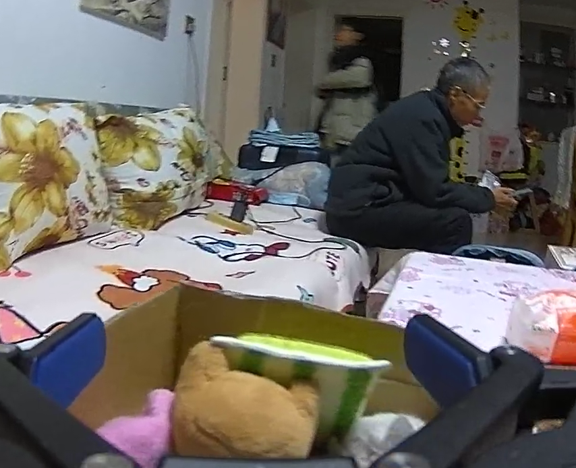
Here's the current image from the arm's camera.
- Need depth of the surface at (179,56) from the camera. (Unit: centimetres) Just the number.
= 189.4
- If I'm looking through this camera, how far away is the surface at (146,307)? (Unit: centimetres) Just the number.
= 29.2
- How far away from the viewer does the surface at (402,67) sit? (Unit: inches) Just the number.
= 148.5
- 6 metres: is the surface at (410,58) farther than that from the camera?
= no
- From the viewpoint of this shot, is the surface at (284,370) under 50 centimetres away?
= yes
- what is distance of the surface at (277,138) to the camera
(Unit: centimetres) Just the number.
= 197.7
